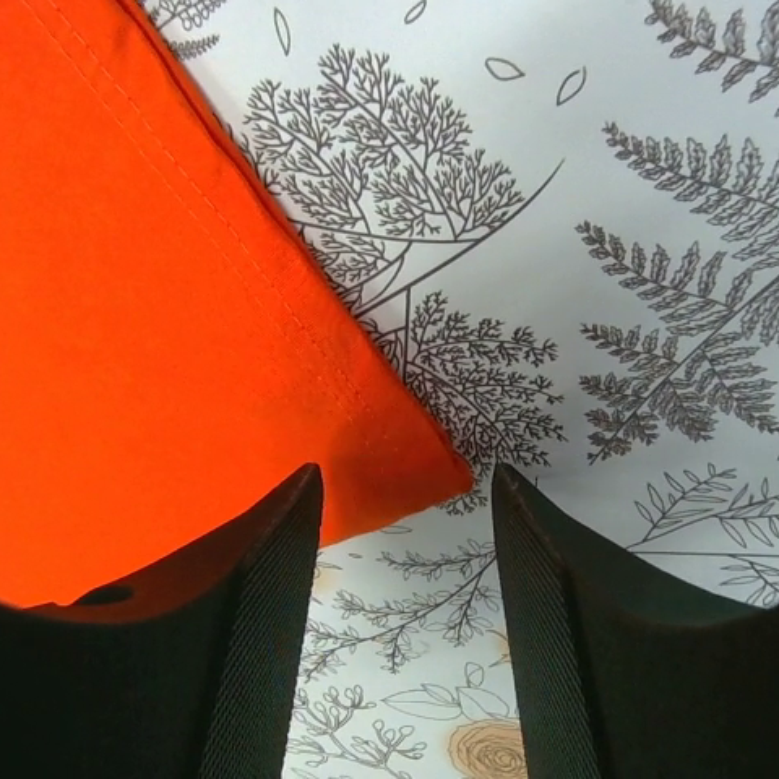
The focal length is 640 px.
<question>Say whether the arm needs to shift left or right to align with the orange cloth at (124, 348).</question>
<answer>Left.</answer>
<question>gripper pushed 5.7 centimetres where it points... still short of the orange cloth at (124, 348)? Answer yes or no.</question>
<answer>No.</answer>
